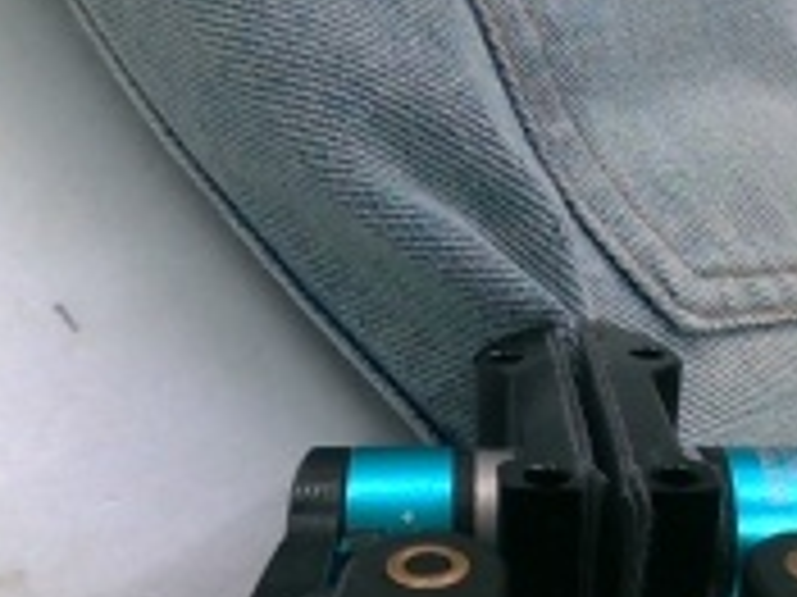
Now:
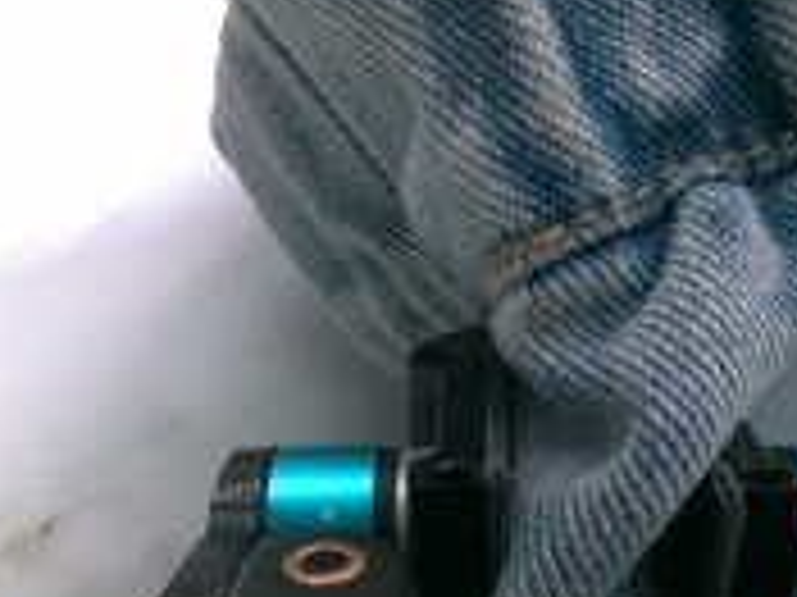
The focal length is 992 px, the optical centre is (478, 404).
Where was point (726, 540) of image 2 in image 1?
on the gripper
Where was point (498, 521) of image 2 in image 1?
on the gripper
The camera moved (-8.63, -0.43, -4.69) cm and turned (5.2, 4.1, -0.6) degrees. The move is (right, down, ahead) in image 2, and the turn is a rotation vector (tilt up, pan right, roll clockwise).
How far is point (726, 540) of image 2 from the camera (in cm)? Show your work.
In image 1: it moves with the camera, so can't triangulate
Depth ≈ 8.4 cm
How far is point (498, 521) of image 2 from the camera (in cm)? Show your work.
In image 1: it moves with the camera, so can't triangulate
Depth ≈ 8.7 cm
